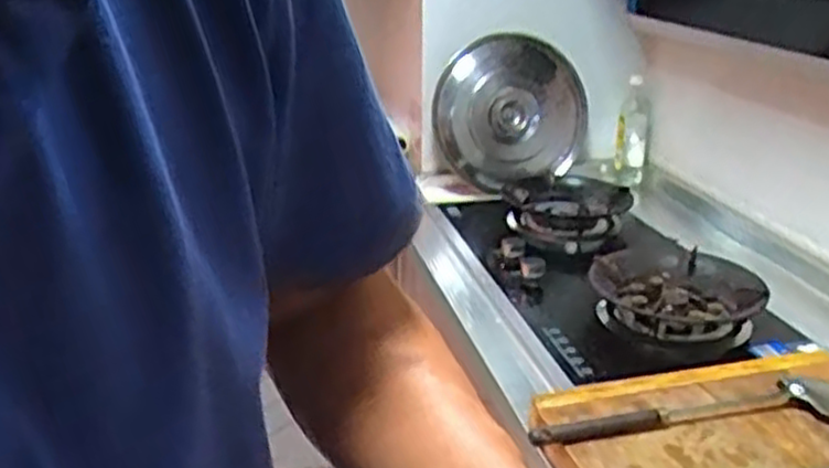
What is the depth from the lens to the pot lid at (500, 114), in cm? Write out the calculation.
Edge pixels: (497, 34), (497, 193)
Actual size parallel to the image plane: about 32.7 cm
Apparent size = 193 - 34 = 159 px
Focal length: about 820 px
Distance = focal length * actual size / apparent size = 820 * 32.7 / 159 = 168.6 cm
